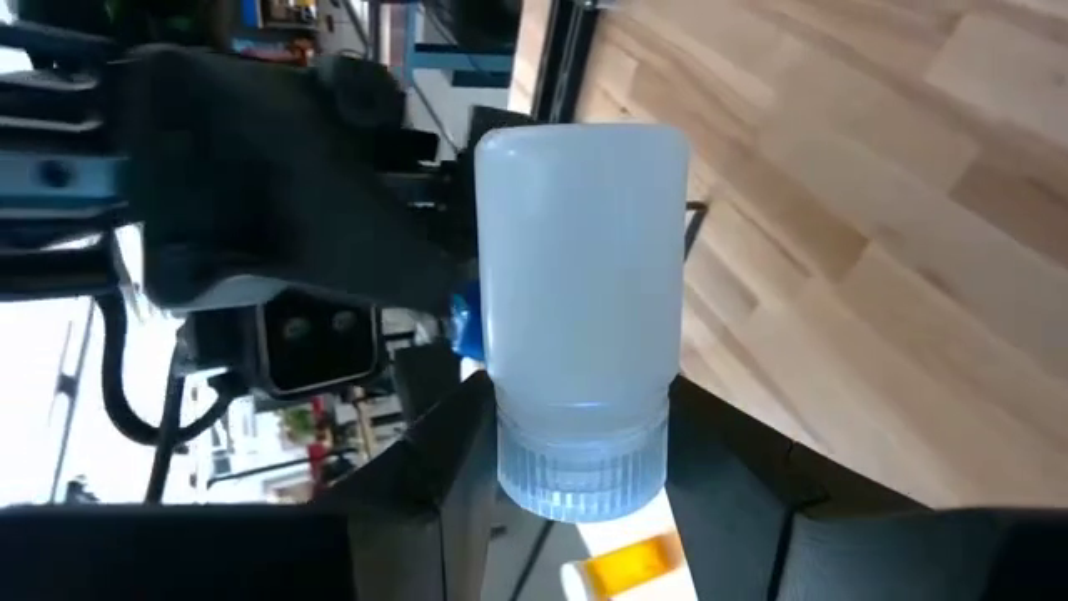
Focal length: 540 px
The white bottle at (579, 184) stays put; to reach it, must the small orange bottle at (603, 576) move farther from the camera or closer to it? Answer: Closer
Estimate the width of the white bottle at (579, 184): is it above 2 centimeters? Answer: Yes
Picture-wise, does getting the white bottle at (579, 184) to the small orange bottle at (603, 576) require moving it down or up? Answer: Down
